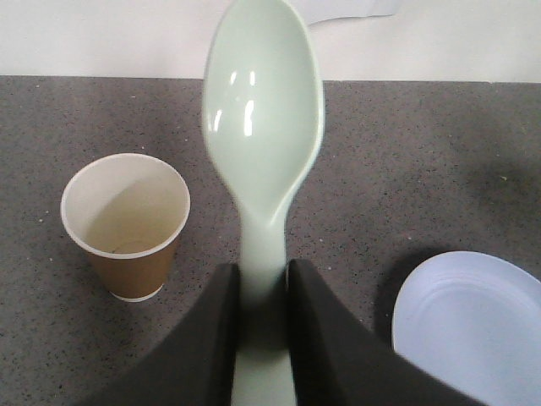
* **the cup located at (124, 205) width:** 0.084 m
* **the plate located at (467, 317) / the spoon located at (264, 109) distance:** 0.402 m
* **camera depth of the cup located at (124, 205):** 0.363 m
